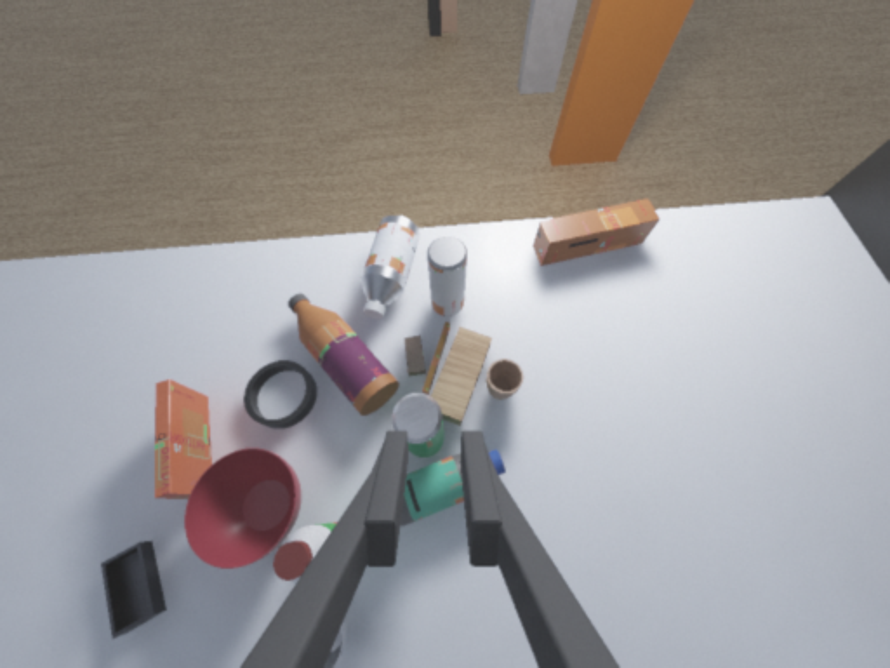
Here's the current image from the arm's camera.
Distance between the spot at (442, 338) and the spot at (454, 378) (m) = 0.070
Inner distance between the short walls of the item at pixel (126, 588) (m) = 0.073
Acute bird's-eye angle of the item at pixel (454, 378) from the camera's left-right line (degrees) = 69
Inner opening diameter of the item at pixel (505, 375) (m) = 0.042
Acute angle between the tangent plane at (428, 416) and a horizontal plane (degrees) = 2
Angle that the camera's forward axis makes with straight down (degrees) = 25
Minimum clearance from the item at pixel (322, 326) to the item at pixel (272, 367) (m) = 0.019
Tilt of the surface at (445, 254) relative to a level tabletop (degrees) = 1
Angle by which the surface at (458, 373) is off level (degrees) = 0
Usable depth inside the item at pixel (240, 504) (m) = 0.063
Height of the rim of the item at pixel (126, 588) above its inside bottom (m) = 0.017
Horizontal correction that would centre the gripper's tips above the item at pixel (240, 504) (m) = 0.228
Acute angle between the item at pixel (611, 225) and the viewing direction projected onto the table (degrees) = 77
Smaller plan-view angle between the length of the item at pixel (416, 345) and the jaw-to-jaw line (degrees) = 81
